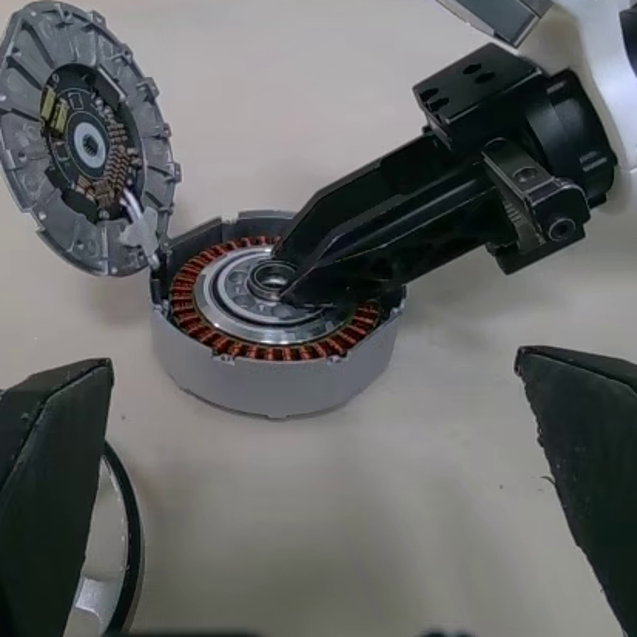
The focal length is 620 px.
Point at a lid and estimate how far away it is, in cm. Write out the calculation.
Position in the image: (80, 133)
Opposite edges: (37, 1), (128, 274)
Size in pixels = √((128 - 37)² + (274 - 1)²) = 288 px
Actual size ≈ 8.8 cm
Depth = focal length × actual size / size in pixels = 620 × 8.8 / 288 = 18.9 cm
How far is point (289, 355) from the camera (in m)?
0.192
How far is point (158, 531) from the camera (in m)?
0.167
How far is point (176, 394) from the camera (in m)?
0.211
